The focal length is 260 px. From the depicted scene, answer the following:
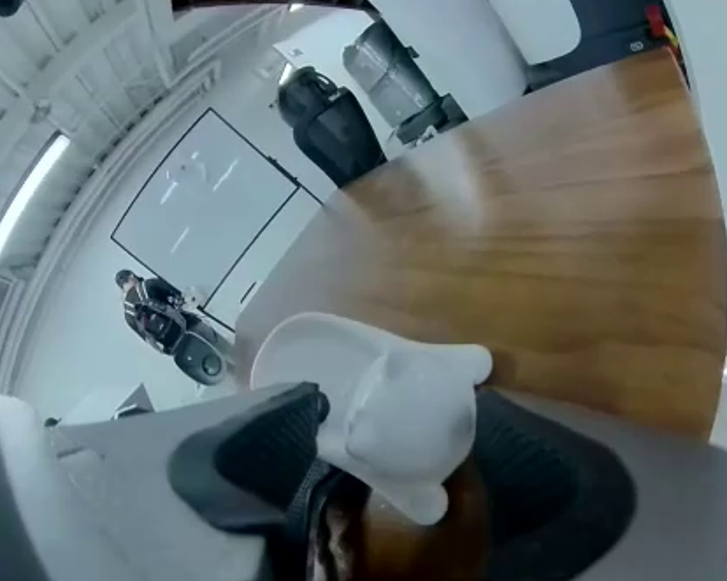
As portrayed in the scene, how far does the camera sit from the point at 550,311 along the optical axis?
118 mm

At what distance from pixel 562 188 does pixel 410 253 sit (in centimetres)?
15.2

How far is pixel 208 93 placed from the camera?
241.7 cm

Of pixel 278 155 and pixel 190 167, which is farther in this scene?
pixel 278 155

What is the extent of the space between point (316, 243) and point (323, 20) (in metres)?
3.915

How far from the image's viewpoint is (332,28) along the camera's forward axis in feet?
8.311

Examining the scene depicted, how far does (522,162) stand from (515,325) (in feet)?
0.543

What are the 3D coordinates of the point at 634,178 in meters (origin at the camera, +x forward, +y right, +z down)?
(0.104, 0.165, -0.064)

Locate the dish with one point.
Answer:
(388,404)

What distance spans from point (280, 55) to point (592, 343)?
3.869 metres

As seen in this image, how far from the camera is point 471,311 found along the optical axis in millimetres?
162

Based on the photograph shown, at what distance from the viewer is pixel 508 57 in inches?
32.44

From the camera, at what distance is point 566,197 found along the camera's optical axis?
143 millimetres

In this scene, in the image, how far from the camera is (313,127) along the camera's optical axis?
770 millimetres

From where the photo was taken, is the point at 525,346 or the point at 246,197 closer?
the point at 525,346

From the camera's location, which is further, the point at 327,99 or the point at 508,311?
the point at 327,99

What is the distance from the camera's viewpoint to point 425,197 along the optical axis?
1.023 ft

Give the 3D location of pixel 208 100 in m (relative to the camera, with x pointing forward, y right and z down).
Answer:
(2.440, -1.887, -2.140)
